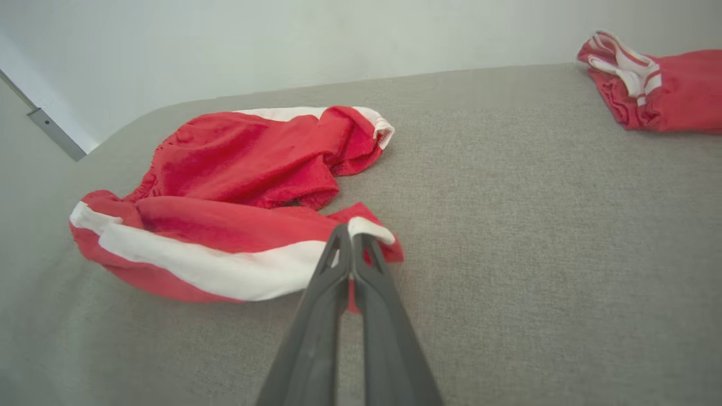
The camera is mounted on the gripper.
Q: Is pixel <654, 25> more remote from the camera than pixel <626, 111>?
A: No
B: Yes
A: B
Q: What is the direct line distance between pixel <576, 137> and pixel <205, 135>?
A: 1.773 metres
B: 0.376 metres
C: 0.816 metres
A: B
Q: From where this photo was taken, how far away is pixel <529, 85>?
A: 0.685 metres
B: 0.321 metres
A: B
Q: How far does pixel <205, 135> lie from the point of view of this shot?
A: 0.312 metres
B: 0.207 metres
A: A
